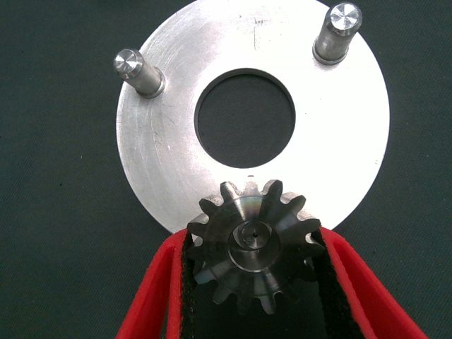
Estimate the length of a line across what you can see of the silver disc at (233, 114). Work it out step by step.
True size ≈ 13.4 cm
Endpoints: (117, 117), (389, 111)
Size in pixels = √((389 - 117)² + (117 - 111)²) = 272 px
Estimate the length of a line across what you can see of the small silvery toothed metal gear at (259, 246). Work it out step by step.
True size ≈ 4.0 cm
Endpoints: (192, 246), (321, 246)
Size in pixels = 321 - 192 = 129 px
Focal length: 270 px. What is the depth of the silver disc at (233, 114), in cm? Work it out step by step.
Depth = focal length · true size / size in pixels = 270 · 13.4 / 272 = 13.3 cm
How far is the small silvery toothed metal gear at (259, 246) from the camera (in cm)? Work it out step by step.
Depth = focal length · true size / size in pixels = 270 · 4.0 / 129 = 8.4 cm
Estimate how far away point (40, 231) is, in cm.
15.4
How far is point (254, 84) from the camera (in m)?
0.142
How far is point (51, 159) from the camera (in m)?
0.155
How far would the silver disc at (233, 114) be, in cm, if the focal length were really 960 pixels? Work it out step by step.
Depth = focal length · true size / size in pixels = 960 · 13.4 / 272 = 47.3 cm
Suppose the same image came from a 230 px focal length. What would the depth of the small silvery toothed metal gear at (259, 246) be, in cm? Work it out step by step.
Depth = focal length · true size / size in pixels = 230 · 4.0 / 129 = 7.1 cm
